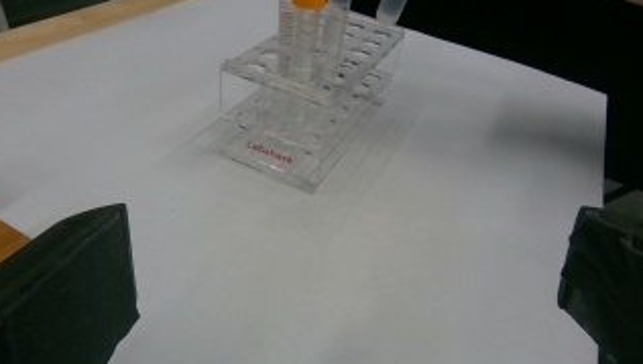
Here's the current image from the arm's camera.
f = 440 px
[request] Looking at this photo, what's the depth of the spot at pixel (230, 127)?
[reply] approximately 359 mm
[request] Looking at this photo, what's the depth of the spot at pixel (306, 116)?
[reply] approximately 298 mm
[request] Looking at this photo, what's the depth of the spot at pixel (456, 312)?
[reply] approximately 251 mm
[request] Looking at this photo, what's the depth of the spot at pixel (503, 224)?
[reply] approximately 317 mm
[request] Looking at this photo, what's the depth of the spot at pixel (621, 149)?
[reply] approximately 1124 mm
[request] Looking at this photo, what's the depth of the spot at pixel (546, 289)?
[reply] approximately 275 mm
